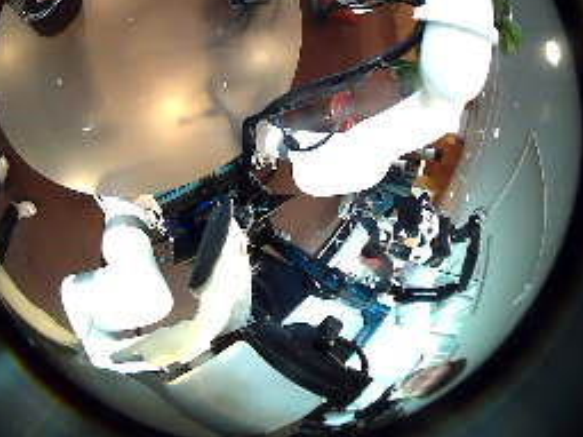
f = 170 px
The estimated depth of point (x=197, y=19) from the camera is 14.9 centimeters.
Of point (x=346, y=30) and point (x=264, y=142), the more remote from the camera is point (x=346, y=30).
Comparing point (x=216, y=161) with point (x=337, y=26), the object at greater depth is point (x=337, y=26).
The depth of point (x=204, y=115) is 29.7 centimeters.
